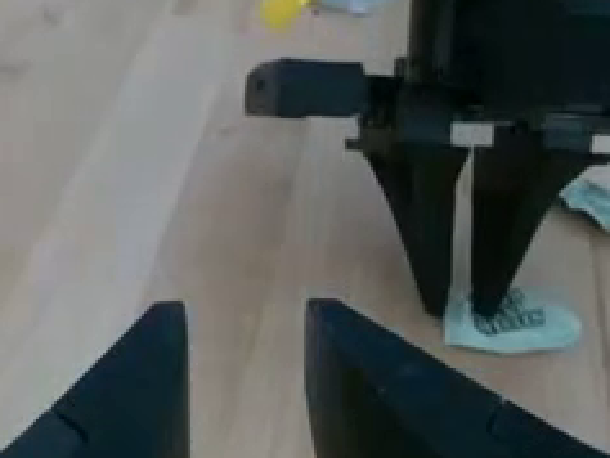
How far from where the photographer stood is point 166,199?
352 millimetres

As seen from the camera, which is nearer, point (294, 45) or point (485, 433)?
point (485, 433)

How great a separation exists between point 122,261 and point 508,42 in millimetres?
162

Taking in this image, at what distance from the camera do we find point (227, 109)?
1.313 ft

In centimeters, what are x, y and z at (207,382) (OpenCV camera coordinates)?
(-3.6, 5.5, 30.1)

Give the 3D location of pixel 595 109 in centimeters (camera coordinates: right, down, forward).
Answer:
(9.5, -4.1, 29.6)

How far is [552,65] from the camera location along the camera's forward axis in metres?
0.286

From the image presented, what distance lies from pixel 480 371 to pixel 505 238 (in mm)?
53

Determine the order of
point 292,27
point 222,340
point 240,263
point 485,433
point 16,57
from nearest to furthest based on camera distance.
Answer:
point 485,433
point 222,340
point 240,263
point 16,57
point 292,27

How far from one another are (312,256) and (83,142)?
0.369ft

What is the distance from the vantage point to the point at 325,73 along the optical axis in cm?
29.5

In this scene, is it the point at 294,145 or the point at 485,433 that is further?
the point at 294,145

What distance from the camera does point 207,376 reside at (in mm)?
303

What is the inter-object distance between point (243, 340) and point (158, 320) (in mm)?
222

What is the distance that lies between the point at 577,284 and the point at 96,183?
0.211 meters

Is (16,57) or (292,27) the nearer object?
(16,57)

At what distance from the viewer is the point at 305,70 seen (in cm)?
29.3

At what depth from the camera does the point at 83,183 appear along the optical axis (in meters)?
0.345

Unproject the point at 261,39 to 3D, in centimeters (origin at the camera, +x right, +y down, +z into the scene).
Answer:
(-2.5, -10.1, 44.4)

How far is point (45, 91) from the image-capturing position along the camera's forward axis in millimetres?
376

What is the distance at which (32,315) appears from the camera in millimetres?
298

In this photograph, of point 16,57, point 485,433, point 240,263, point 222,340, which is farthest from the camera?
point 16,57
